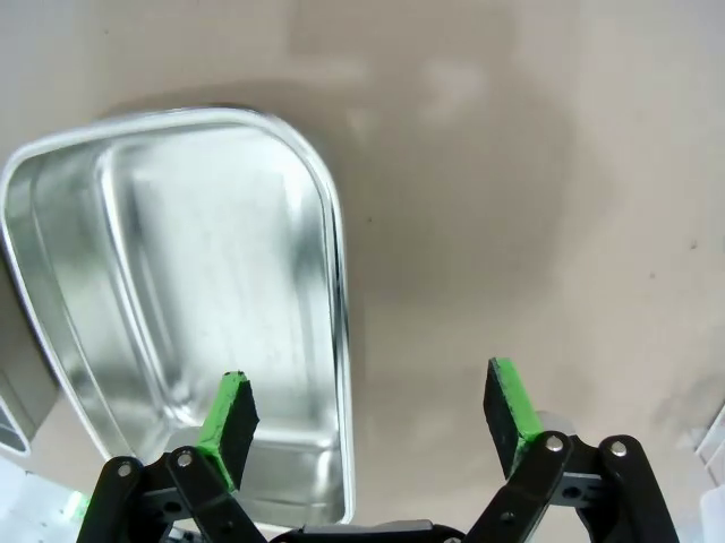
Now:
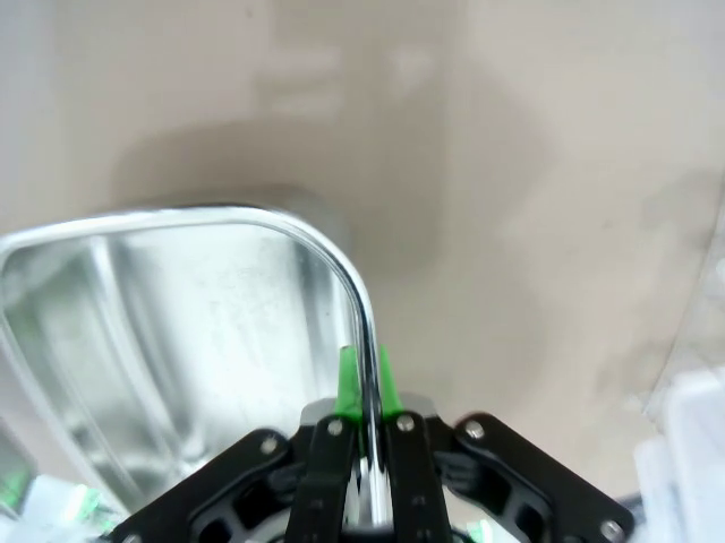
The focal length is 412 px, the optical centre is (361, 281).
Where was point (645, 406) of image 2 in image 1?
[698, 444]
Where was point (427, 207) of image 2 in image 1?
[509, 213]
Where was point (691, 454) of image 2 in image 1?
out of view
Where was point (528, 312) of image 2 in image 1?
[602, 341]
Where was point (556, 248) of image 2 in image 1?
[642, 270]
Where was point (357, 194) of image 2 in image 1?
[427, 190]
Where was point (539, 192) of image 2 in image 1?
[633, 205]
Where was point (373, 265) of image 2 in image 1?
[437, 278]
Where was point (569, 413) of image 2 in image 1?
hidden
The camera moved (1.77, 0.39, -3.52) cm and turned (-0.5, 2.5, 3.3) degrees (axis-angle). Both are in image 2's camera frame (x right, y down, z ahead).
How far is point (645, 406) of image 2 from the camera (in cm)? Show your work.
Match in image 1: (698, 444)
Lens distortion: too large to triangulate
Depth by eye ≈ 25.3 cm
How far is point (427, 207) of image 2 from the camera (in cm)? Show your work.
Match in image 1: (509, 213)
Lens distortion: too large to triangulate
Depth by eye ≈ 18.4 cm
